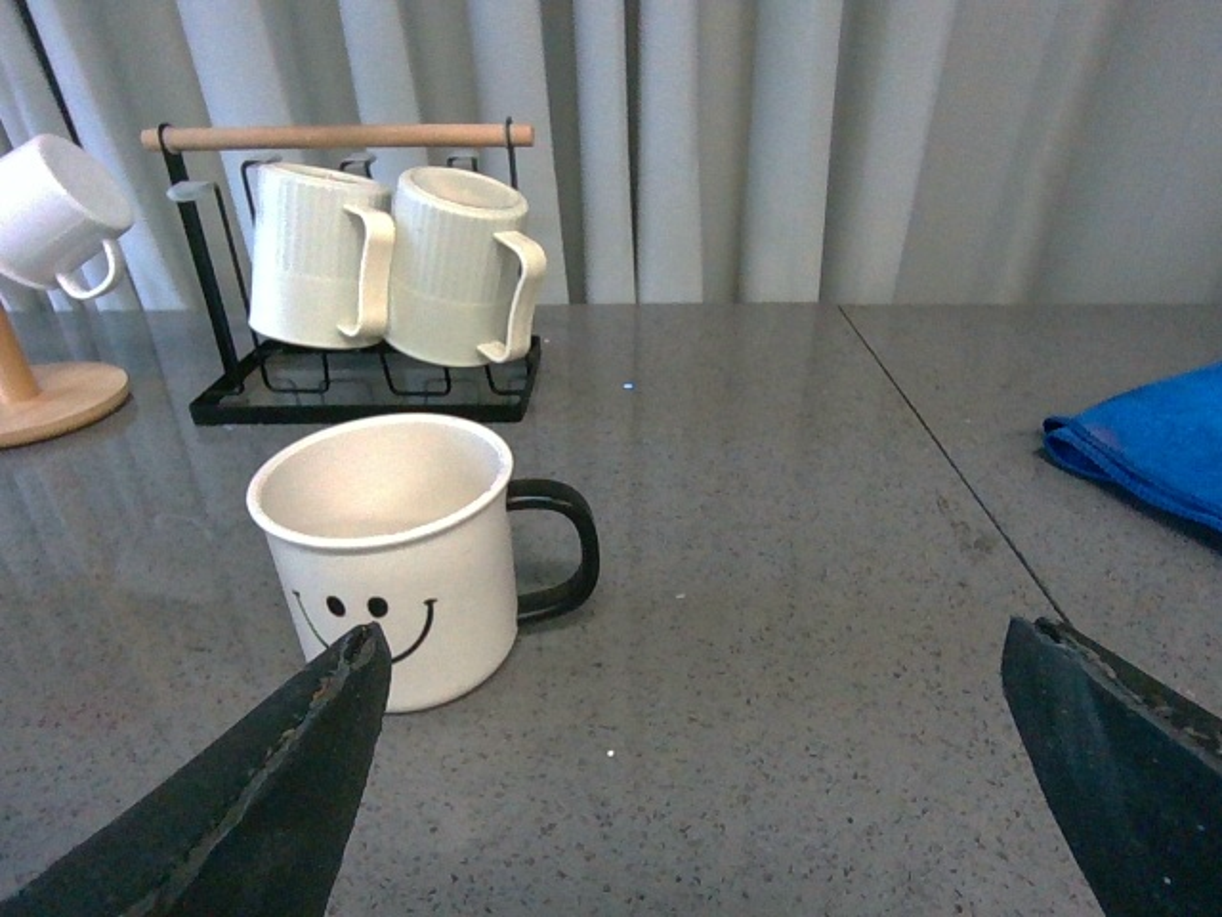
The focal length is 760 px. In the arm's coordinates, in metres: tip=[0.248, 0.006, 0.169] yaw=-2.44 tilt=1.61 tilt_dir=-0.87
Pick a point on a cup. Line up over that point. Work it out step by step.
Cup: pixel (392, 554)
Going straight down, the gripper lands: below the picture
Gap right in the picture ≈ -0.082 m
Gap up in the picture ≈ 0.129 m
Picture right, in the arm's axes = (cos(yaw), sin(yaw)) = (cos(-2.44), sin(-2.44)) = (-0.764, -0.645)
Picture up, in the arm's axes = (-sin(yaw), cos(yaw)) = (0.645, -0.764)
Move = gap right × picture right + gap up × picture up = -0.082 × (-0.764, -0.645) + 0.129 × (0.645, -0.764) = (0.146, -0.046) m
Target = tip + move = (0.248, 0.006) + (0.146, -0.046) = (0.394, -0.040) m
Distance to move = √(0.146² + (-0.046)²) = 0.153 m
Lined up already (within 0.02 m)? 0.153 ≥ 0.02, so no
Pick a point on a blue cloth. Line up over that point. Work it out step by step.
Blue cloth: pixel (1148, 442)
Going straight down, the gripper lands: below the picture
Gap right in the picture ≈ 0.291 m
Gap up in the picture ≈ 0.305 m
Picture right, in the arm's axes = (cos(yaw), sin(yaw)) = (cos(-2.44), sin(-2.44)) = (-0.764, -0.645)
Picture up, in the arm's axes = (-sin(yaw), cos(yaw)) = (0.645, -0.764)
Move = gap right × picture right + gap up × picture up = 0.291 × (-0.764, -0.645) + 0.305 × (0.645, -0.764) = (-0.026, -0.421) m
Target = tip + move = (0.248, 0.006) + (-0.026, -0.421) = (0.222, -0.415) m
Distance to move = √((-0.026)² + (-0.421)²) = 0.422 m
Lined up already (within 0.02 m)? 0.422 ≥ 0.02, so no
